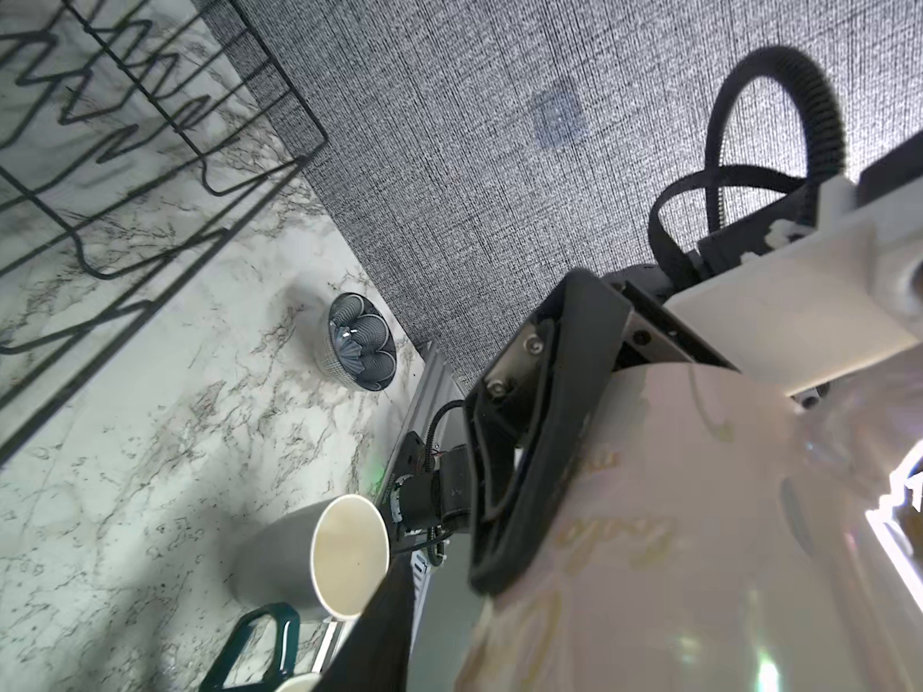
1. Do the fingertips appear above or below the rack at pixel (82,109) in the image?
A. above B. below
B.
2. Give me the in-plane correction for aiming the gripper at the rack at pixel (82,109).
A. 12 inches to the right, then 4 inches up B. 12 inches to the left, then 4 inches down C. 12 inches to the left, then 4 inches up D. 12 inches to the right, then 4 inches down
C.
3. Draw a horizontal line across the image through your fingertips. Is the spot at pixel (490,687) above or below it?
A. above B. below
B.
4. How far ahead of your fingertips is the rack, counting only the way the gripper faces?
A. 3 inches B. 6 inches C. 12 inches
C.
